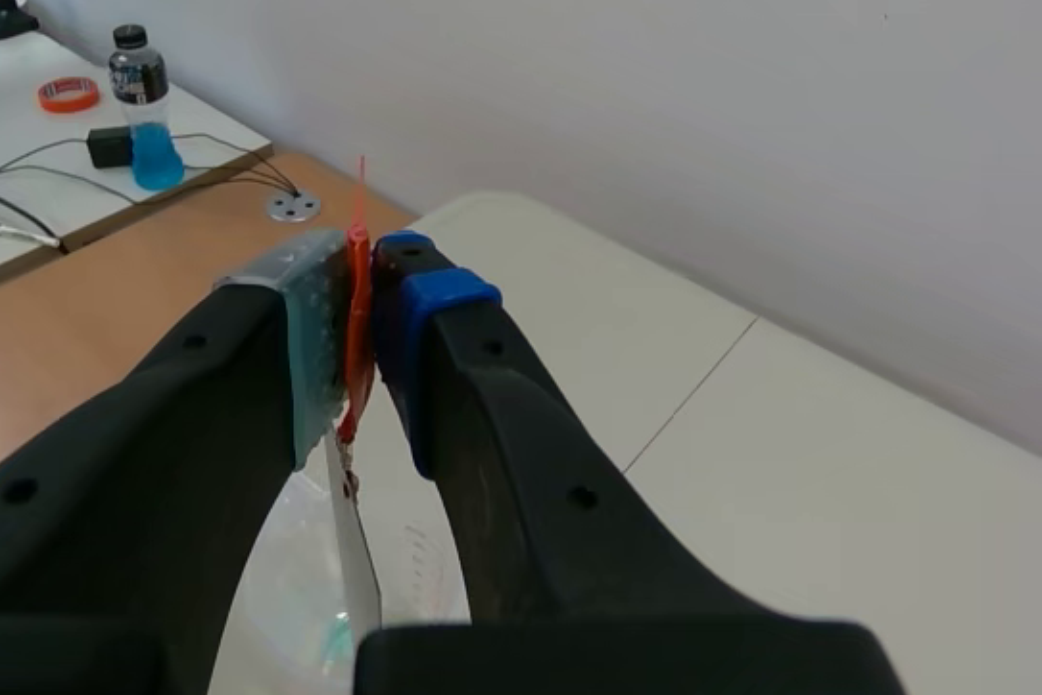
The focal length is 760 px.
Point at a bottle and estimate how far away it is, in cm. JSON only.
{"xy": [135, 68], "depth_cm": 95.2}
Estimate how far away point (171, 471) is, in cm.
7.6
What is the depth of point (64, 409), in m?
0.767
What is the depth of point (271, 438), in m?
0.099
